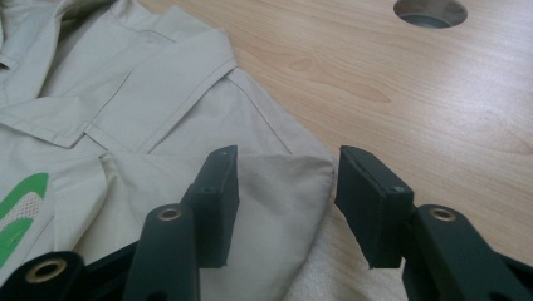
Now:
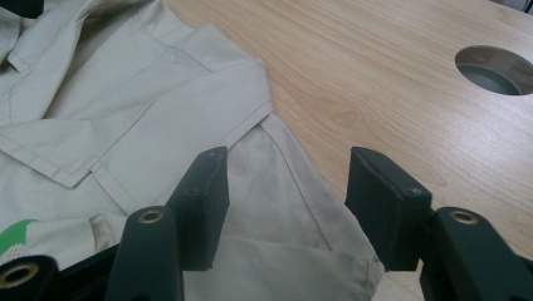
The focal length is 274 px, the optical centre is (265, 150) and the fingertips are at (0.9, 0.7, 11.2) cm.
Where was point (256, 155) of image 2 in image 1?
[225, 99]
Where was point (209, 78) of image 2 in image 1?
[179, 47]
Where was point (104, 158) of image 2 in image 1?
[95, 120]
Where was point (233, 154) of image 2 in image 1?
[205, 100]
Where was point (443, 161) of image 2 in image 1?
[387, 84]
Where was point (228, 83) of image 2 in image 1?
[195, 47]
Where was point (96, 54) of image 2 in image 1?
[77, 46]
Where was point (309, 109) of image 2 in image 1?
[269, 62]
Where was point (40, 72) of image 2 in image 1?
[28, 64]
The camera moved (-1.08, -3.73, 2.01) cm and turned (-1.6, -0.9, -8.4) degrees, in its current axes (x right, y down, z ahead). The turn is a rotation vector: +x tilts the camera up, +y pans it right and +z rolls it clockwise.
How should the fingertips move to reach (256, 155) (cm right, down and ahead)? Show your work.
Match in image 1: (225, 99)
Lens distortion: small
With the camera's turn undone = (225, 99) rotated by (1.6, 0.9, 8.4) degrees = (238, 86)
Disparity in y = 86 - 155 = -69 px
Pixels from centre = 86 - 150 = -64 px
Depth = (focal length * move down - pixels from centre * move ahead) / disparity = (274 * (-3.73) - (-64) * 2.01) / (-69) = (-1022.02 - (-128.64)) / (-69) = -893.38 / (-69) = 12.9 cm
Right of the camera = (x - centre x) * depth / focal length = (256 - 265) * 12.9 / 274 = -0.4 cm
Down from the camera = (y - centre y) * depth / focal length = (155 - 150) * 12.9 / 274 = 0.2 cm
Offset = (right, down, depth) - fingertips = (-0.4, 0.2, 12.9) - (0.9, 0.7, 11.2) = (-1.3, -0.5, 1.7) cm
Between the fingers? no
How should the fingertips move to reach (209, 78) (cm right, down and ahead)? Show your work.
Match in image 1: (179, 47)
Lens distortion: small
With the camera's turn undone = (179, 47) rotated by (1.6, 0.9, 8.4) degrees = (199, 27)
Disparity in y = 27 - 78 = -51 px
Pixels from centre = 27 - 150 = -123 px
Depth = (focal length * move down - pixels from centre * move ahead) / disparity = (274 * (-3.73) - (-123) * 2.01) / (-51) = (-1022.02 - (-247.23)) / (-51) = -774.79 / (-51) = 15.2 cm
Right of the camera = (x - centre x) * depth / focal length = (209 - 265) * 15.2 / 274 = -3.1 cm
Down from the camera = (y - centre y) * depth / focal length = (78 - 150) * 15.2 / 274 = -4.0 cm
Offset = (right, down, depth) - fingertips = (-3.1, -4.0, 15.2) - (0.9, 0.7, 11.2) = (-4.0, -4.7, 4.0) cm
Between the fingers? no
